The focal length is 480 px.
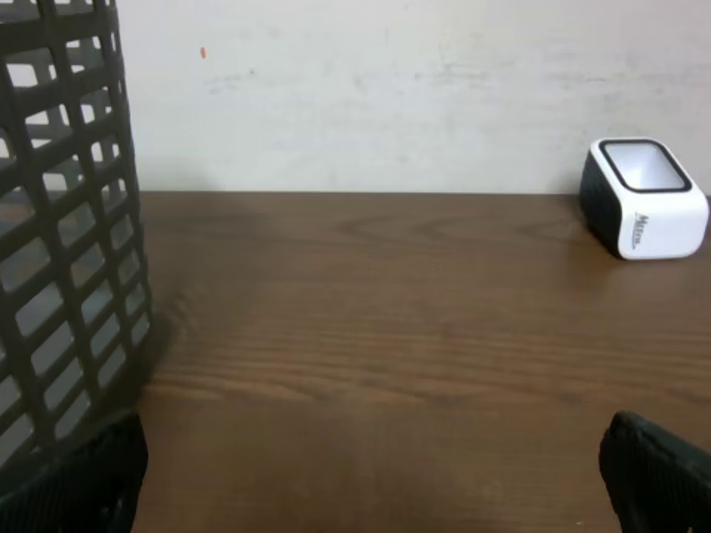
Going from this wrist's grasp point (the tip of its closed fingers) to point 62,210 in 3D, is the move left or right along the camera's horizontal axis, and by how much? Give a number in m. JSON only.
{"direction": "left", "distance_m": 0.133}

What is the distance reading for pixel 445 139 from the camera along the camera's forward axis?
0.566 m

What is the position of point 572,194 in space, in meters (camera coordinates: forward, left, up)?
(0.595, -0.273, 0.090)

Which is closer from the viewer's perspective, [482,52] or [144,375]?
[144,375]

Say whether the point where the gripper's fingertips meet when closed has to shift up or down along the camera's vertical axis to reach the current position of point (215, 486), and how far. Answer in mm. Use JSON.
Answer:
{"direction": "down", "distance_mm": 89}

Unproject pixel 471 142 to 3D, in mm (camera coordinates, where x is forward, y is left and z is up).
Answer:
(567, -139, 147)

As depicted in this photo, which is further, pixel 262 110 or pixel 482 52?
pixel 262 110

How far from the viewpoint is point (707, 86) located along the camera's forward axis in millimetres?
520

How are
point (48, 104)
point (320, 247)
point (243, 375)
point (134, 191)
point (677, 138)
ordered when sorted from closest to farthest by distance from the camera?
point (48, 104) < point (134, 191) < point (243, 375) < point (320, 247) < point (677, 138)

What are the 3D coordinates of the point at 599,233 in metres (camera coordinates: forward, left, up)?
(0.500, -0.259, 0.035)

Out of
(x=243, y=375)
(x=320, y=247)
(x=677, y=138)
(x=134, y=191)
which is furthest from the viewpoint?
(x=677, y=138)

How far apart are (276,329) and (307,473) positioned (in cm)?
13.5

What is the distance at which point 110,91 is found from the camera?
0.243 meters

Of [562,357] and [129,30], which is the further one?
[129,30]

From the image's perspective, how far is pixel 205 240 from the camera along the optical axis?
511mm

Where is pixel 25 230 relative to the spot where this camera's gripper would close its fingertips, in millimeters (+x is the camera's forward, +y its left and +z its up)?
(102, 135, 49)

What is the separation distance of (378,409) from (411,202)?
1.068 feet

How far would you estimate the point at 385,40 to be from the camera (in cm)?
51.3

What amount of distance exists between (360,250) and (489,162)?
0.213 metres

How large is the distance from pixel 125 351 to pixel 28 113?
0.485 ft

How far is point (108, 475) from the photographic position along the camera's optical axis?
0.085m

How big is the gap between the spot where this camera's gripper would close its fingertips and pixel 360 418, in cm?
22.2

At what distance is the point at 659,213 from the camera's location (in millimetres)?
432

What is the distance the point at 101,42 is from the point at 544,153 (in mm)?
485

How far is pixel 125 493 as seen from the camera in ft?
0.296

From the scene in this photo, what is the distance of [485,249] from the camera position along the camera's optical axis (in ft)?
1.590

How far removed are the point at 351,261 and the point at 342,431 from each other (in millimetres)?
202
